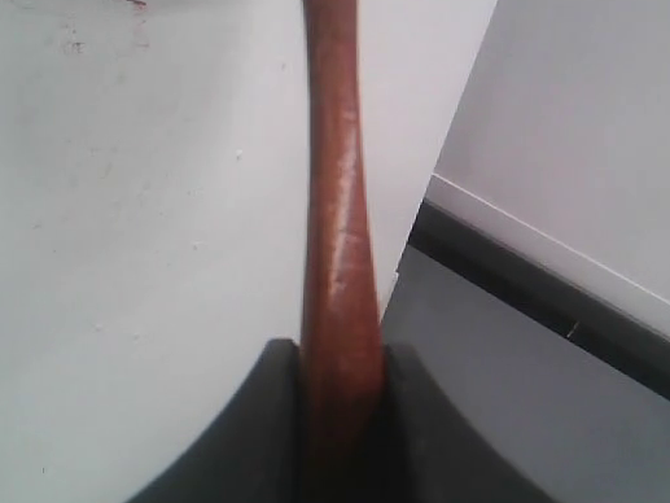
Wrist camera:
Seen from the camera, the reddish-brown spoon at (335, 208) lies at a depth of ten centimetres.
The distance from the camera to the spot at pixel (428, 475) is eight centimetres.
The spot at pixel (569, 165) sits one hundred centimetres from the camera.
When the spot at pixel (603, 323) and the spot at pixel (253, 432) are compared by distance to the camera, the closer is the spot at pixel (253, 432).
